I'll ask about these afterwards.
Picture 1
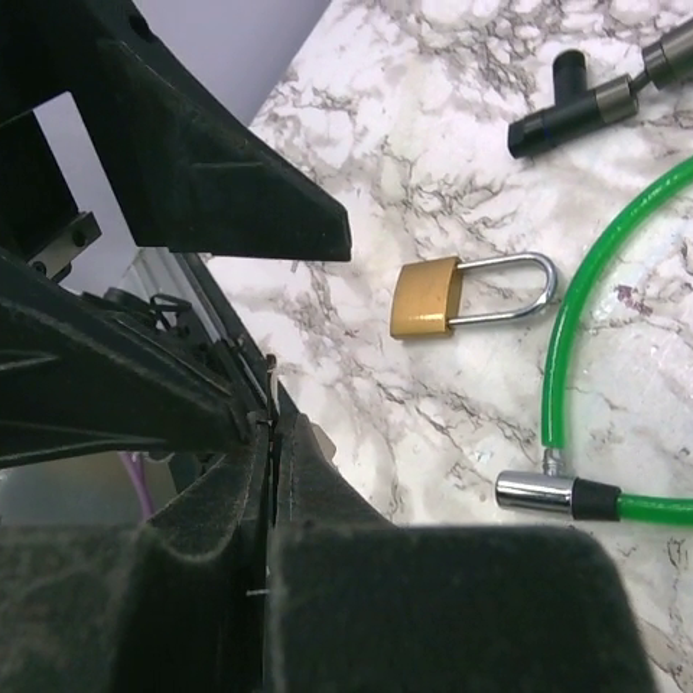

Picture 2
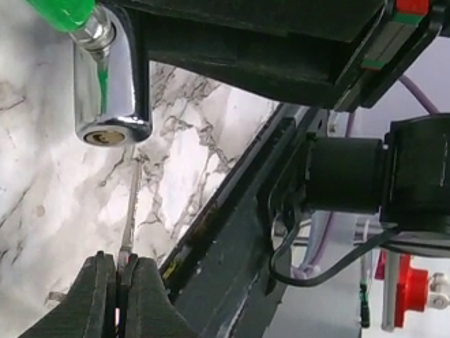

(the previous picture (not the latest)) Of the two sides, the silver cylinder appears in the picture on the right.
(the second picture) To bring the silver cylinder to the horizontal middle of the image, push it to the right.
